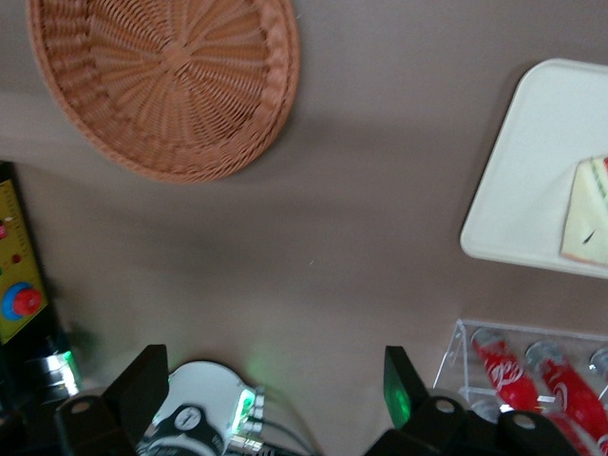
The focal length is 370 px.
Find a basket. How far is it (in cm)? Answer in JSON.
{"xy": [178, 87], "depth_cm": 45.7}
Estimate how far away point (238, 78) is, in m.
0.45
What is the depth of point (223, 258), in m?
0.58
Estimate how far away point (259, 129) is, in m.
0.45
